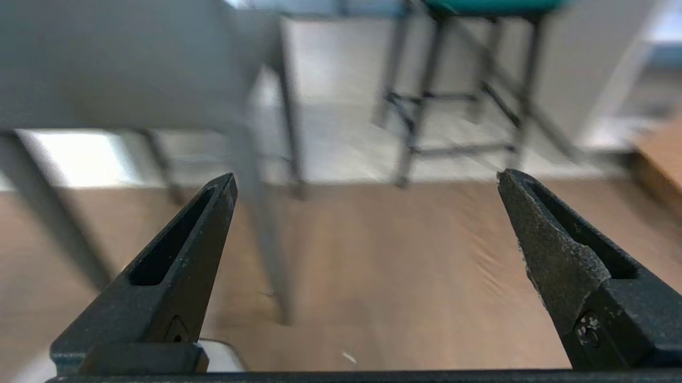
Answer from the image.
Distance to point <363, 297> exceeds distance to point <218, 40> by how much?
roughly 49.5 centimetres

Distance to point <393, 189> exceeds distance to point <41, 344> by how much?
roughly 37.0 centimetres

Distance to point <219, 166> exceeds distance to point <92, 91> by how much?
roughly 82.3 centimetres

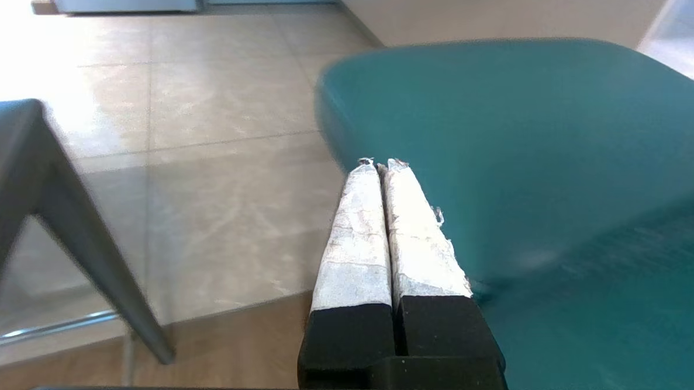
Distance to point <210, 8> exceeds distance to point <397, 8> by how much?
roughly 47.8 centimetres

Distance to point <203, 46> exceeds distance to point <62, 303> by how much?
roughly 90.3 centimetres

Distance to point <193, 81> exceeds distance to point <3, 340> by how much?
roughly 75.6 centimetres

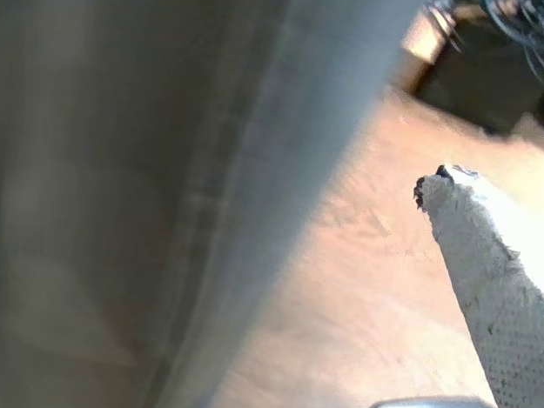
Distance to point <372, 157> exceeds distance to point <346, 300> by how much?
roughly 37.1 centimetres

Distance to point <532, 99> exceeds distance to point <332, 379> by how much?
roughly 59.4 centimetres

Distance to point <420, 147> exceeds distance to point <257, 395> by how much?
roughly 66.1 centimetres

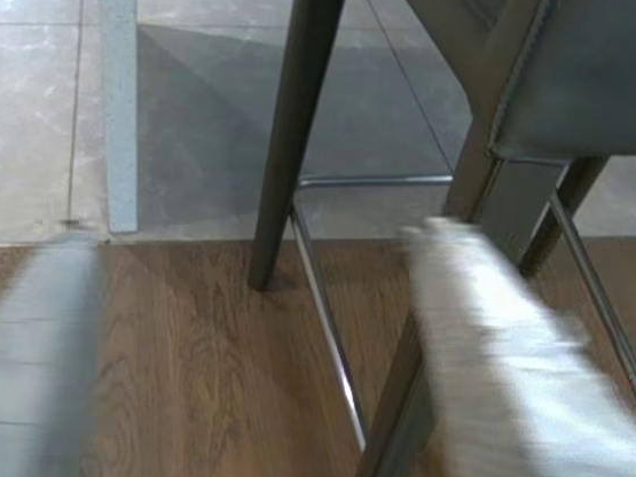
Distance to point <178, 70> exceeds distance to point <232, 422> by how much?
roughly 49.1 centimetres

Distance to point <244, 273> exceeds distance to point <130, 61> by how much?
roughly 18.4 centimetres

